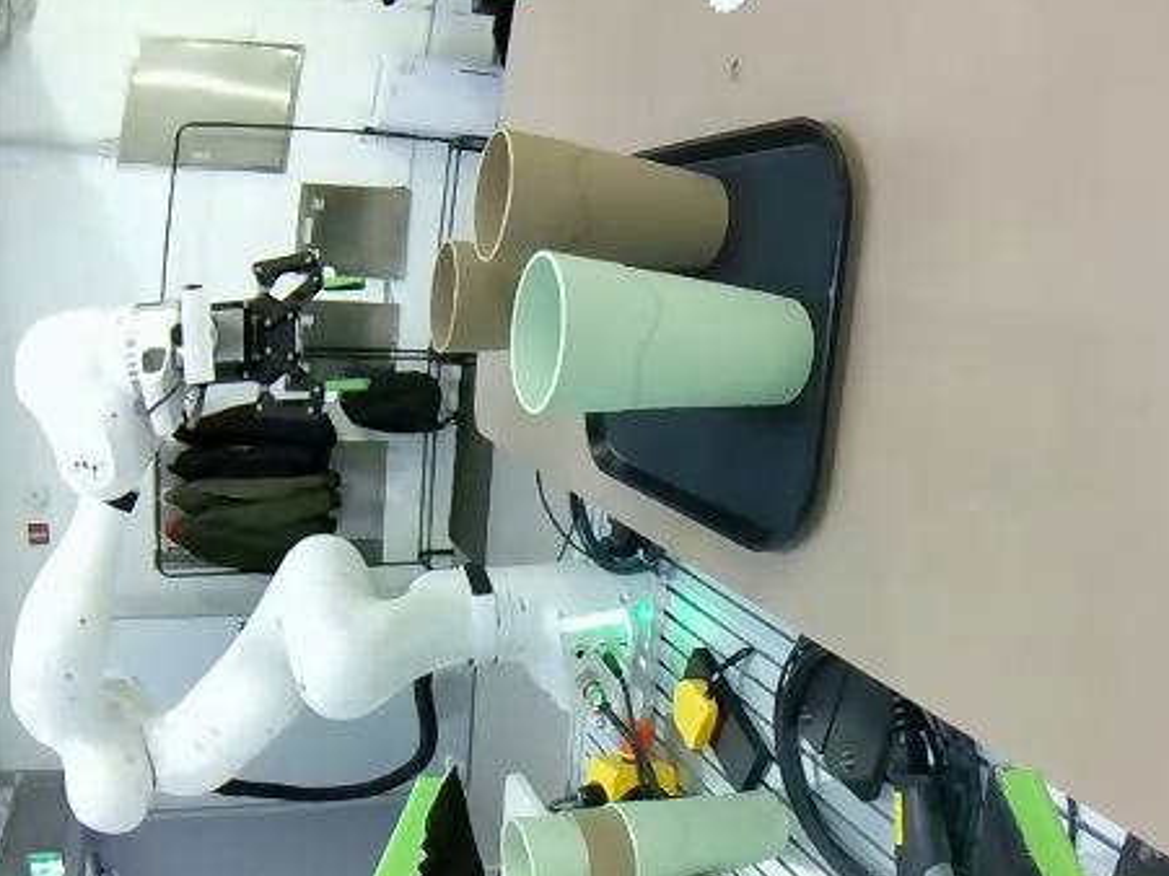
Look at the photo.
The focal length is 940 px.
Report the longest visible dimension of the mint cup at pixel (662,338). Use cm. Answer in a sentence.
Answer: In real life, the mint cup at pixel (662,338) is about 17.5 cm long.
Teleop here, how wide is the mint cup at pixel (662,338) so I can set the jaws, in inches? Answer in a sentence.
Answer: The mint cup at pixel (662,338) is roughly 2.9 in across.
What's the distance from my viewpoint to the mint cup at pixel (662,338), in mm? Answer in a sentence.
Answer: In this image, the depth of the mint cup at pixel (662,338) is roughly 478 mm.
